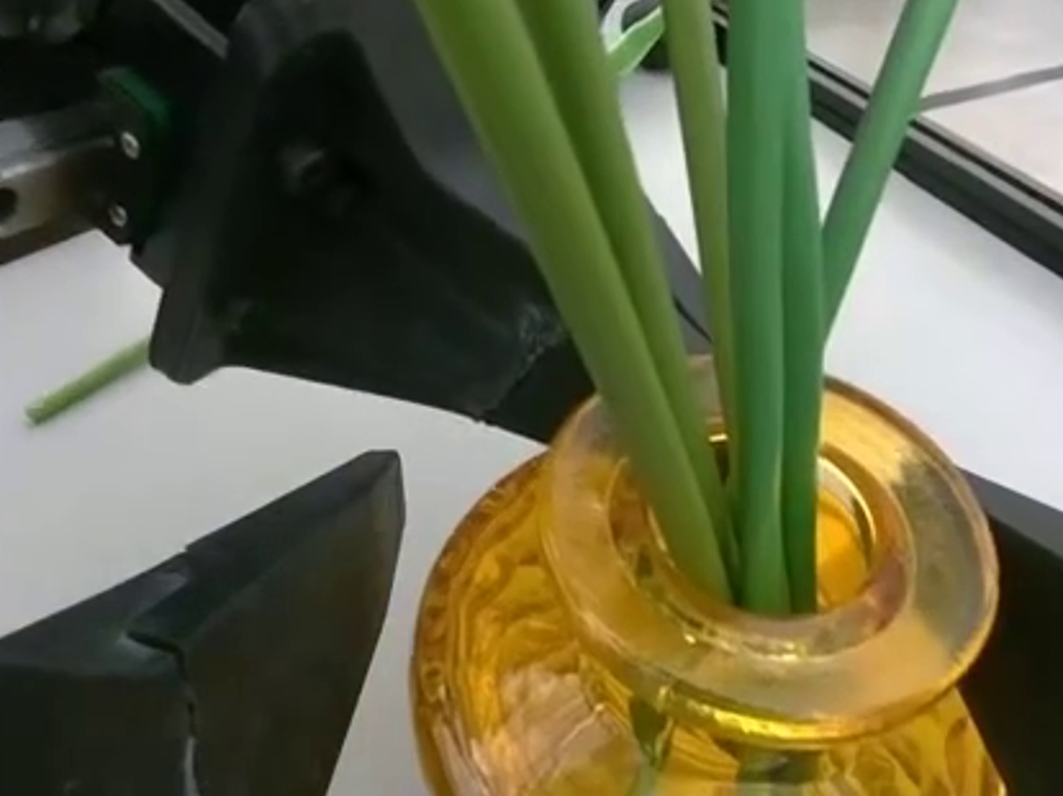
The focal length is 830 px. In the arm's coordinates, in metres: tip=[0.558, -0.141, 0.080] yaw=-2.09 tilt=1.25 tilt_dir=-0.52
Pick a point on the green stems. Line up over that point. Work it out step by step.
Green stems: at (745, 260)
Going straight down, the gripper lands at: (639, 762)
Gap right in the image: about 0.004 m
Gap up in the image: about -0.014 m (as if seen from straight overhead; perspective puts the point's pixel above the landing spot)
Image right, in the arm's axes = (cos(yaw), sin(yaw)) = (cos(-2.09), sin(-2.09)) = (-0.496, -0.868)
Image up, in the arm's axes = (-sin(yaw), cos(yaw)) = (0.868, -0.496)
Move = gap right * image right + gap up * image up = 0.004 * (-0.496, -0.868) + (-0.014) * (0.868, -0.496) = (-0.014, 0.003) m
Target = tip + move = (0.558, -0.141) + (-0.014, 0.003) = (0.544, -0.138) m
Length of the move = sqrt((-0.014)^2 + 0.003^2) = 0.014 m
Lined up before moving (within 0.02 m)? 0.014 < 0.02, so yes
